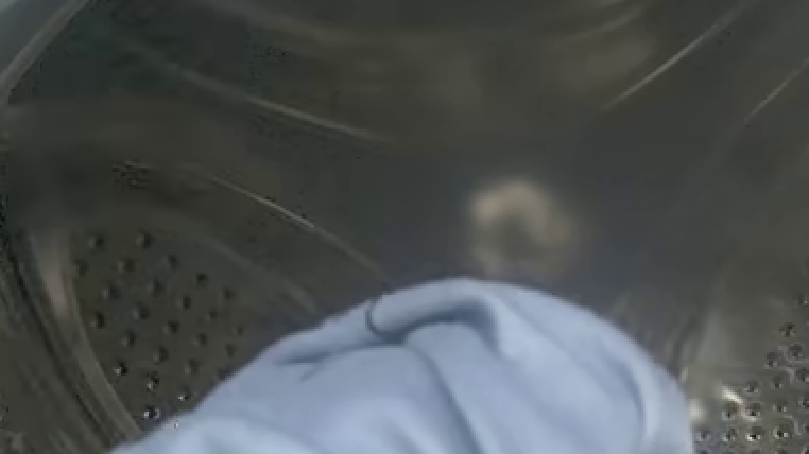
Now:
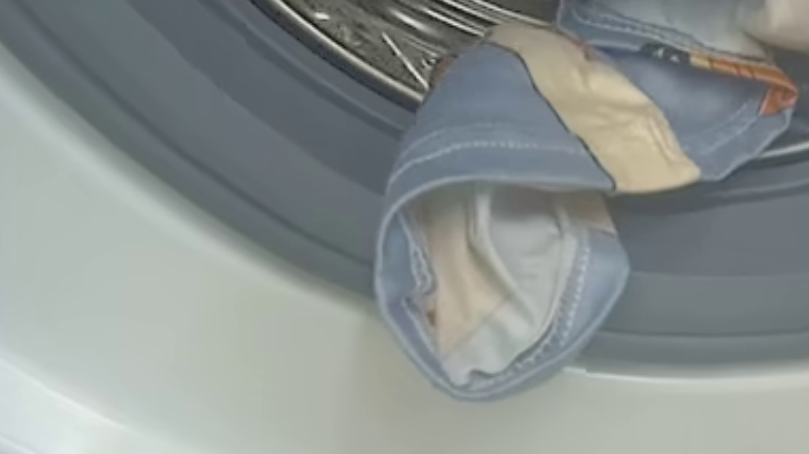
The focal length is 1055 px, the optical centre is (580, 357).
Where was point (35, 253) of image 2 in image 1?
out of view
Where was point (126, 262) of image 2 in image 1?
out of view
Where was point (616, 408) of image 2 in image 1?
out of view
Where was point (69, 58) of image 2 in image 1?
out of view
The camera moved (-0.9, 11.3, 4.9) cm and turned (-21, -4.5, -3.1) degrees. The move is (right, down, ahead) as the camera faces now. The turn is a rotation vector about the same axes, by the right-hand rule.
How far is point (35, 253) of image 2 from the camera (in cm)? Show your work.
In image 1: out of view, so can't triangulate
Estimated depth ≈ 23.3 cm
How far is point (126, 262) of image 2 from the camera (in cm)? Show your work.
In image 1: out of view, so can't triangulate
Estimated depth ≈ 23.7 cm
